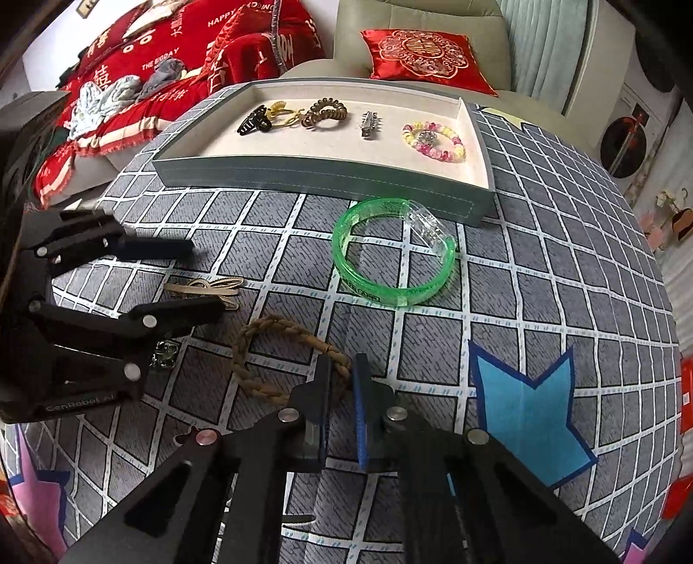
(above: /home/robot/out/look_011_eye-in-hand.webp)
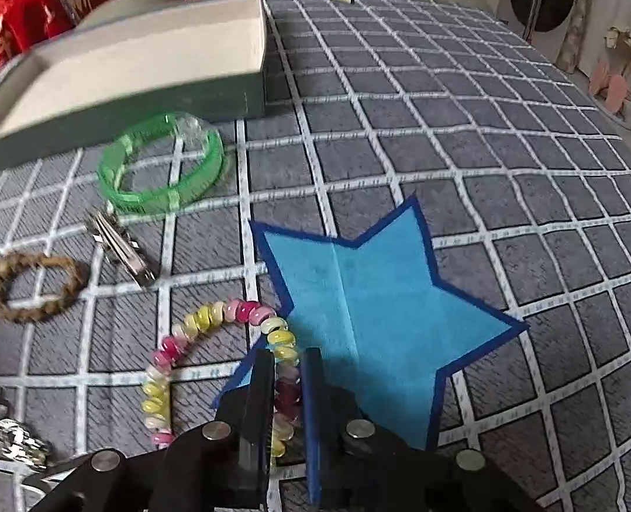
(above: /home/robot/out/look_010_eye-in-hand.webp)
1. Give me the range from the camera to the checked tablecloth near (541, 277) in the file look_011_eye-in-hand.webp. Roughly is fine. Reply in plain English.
The distance from the camera to the checked tablecloth near (541, 277) in the file look_011_eye-in-hand.webp is 15 centimeters.
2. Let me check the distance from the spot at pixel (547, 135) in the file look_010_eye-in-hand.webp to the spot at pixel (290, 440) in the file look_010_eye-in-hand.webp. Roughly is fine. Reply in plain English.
A straight line from the spot at pixel (547, 135) in the file look_010_eye-in-hand.webp to the spot at pixel (290, 440) in the file look_010_eye-in-hand.webp would be 27 centimeters long.
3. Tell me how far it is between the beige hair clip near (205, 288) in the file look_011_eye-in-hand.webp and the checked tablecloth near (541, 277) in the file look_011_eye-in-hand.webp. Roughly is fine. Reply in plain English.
The actual distance between the beige hair clip near (205, 288) in the file look_011_eye-in-hand.webp and the checked tablecloth near (541, 277) in the file look_011_eye-in-hand.webp is close to 23 centimeters.
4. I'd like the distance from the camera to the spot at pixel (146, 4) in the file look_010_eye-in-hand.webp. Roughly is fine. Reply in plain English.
The depth of the spot at pixel (146, 4) in the file look_010_eye-in-hand.webp is 63 centimeters.
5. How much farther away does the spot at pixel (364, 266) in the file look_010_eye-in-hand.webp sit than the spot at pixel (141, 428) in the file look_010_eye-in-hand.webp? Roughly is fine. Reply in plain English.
The range offset of the spot at pixel (364, 266) in the file look_010_eye-in-hand.webp beyond the spot at pixel (141, 428) in the file look_010_eye-in-hand.webp is 4 centimeters.
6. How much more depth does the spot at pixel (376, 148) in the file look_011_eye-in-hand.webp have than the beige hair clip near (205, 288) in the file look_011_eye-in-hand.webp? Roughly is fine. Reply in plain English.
Compared with the beige hair clip near (205, 288) in the file look_011_eye-in-hand.webp, the spot at pixel (376, 148) in the file look_011_eye-in-hand.webp is farther from the lens by 6 centimeters.
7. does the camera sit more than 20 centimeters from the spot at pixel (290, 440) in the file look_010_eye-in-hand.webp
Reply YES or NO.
NO
